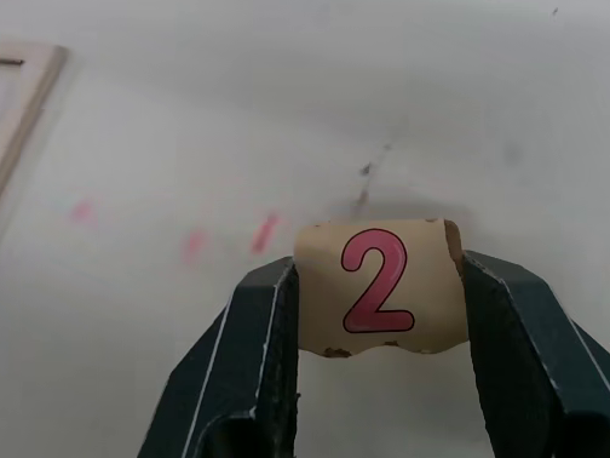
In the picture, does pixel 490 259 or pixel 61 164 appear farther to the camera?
pixel 61 164

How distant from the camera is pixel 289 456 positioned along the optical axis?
7.1cm

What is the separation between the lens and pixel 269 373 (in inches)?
2.50

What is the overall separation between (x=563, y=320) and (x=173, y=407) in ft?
0.177

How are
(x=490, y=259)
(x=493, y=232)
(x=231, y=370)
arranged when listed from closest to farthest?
1. (x=231, y=370)
2. (x=490, y=259)
3. (x=493, y=232)

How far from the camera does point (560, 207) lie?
0.377 feet

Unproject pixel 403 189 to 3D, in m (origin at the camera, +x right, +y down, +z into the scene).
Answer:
(0.026, -0.010, 0.124)

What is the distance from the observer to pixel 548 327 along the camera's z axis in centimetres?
6.4

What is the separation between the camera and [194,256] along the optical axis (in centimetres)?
12.5

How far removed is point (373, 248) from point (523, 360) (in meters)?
0.040

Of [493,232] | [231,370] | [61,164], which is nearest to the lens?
[231,370]

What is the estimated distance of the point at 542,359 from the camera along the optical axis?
0.060m

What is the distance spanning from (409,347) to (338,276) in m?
0.020

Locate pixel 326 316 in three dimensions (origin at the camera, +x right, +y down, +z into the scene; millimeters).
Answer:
(4, 18, 96)

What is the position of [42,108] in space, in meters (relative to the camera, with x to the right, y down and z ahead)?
(-0.081, -0.037, 0.152)

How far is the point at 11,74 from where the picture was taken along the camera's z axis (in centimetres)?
15.9

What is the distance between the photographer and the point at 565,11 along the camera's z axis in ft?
0.457

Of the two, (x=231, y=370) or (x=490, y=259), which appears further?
(x=490, y=259)

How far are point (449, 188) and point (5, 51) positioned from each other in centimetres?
15.1

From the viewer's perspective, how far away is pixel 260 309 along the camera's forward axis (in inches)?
2.85

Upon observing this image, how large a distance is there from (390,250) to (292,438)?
41 millimetres

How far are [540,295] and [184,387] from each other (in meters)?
0.053
